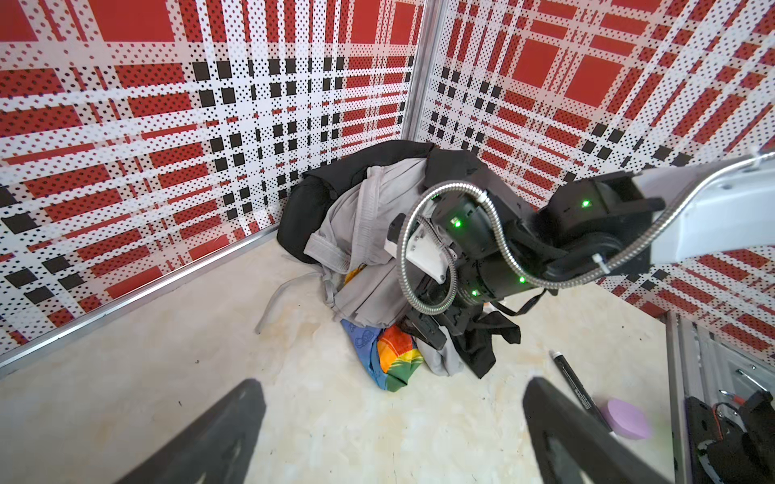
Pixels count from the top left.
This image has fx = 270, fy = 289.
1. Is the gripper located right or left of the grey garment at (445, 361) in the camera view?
left
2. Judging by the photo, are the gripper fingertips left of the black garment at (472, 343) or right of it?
left
